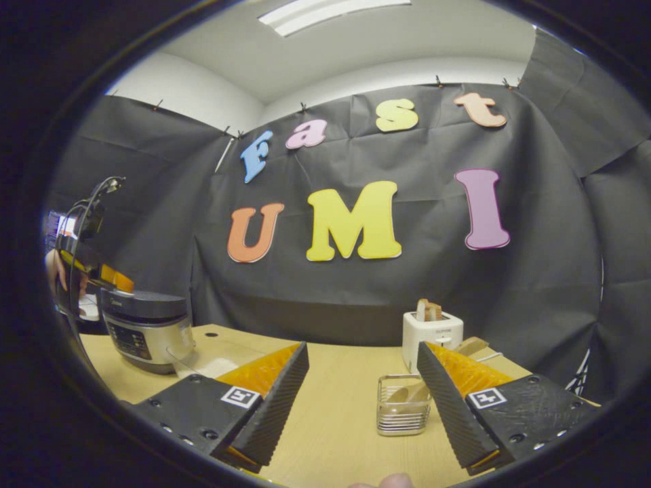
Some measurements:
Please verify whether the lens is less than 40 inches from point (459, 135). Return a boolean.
True

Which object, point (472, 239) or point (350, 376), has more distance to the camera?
Point (472, 239).

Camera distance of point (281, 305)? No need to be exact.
33 inches.

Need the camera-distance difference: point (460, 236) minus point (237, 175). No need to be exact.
-24 inches.

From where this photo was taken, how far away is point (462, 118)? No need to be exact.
27 inches.

